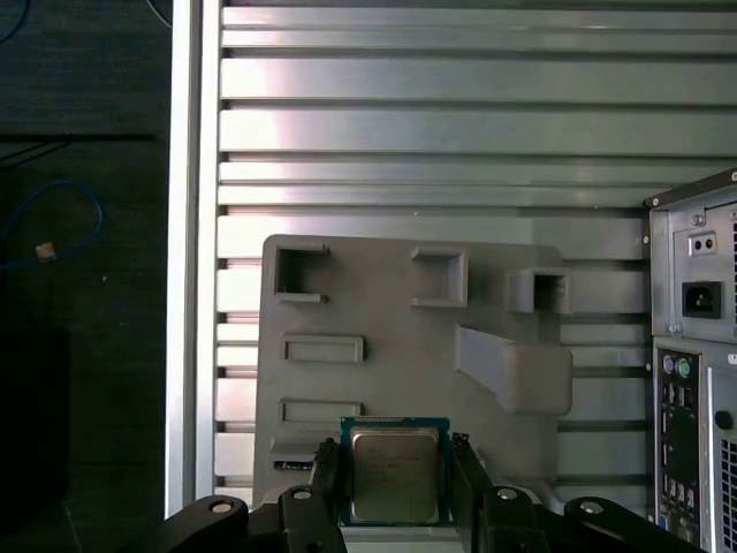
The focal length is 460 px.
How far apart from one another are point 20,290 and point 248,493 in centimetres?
120.2

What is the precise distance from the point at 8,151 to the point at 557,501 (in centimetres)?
138.3

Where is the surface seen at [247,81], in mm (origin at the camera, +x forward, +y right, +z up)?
(341, -92, 151)

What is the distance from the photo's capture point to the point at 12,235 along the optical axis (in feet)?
3.909

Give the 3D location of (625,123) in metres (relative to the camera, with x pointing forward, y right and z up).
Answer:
(0.342, 0.195, 0.120)

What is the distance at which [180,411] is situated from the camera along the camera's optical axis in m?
0.332

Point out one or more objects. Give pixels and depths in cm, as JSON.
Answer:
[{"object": "grey plastic tray", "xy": [380, 300], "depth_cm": 32.9}, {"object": "cpu", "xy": [394, 472], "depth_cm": 15.1}]

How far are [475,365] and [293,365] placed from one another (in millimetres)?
128

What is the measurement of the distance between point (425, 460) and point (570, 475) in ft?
0.787

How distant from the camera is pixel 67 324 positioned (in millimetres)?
1182

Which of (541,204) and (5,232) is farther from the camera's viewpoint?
(5,232)

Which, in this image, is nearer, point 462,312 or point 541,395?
point 541,395

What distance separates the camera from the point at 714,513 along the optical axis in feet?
0.884

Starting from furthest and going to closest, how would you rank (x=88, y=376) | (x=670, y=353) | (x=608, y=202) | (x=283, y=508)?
1. (x=88, y=376)
2. (x=608, y=202)
3. (x=670, y=353)
4. (x=283, y=508)

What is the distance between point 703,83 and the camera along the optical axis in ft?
1.128

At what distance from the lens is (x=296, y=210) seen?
340mm

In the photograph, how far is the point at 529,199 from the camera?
340 mm

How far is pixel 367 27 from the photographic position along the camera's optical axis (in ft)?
1.127
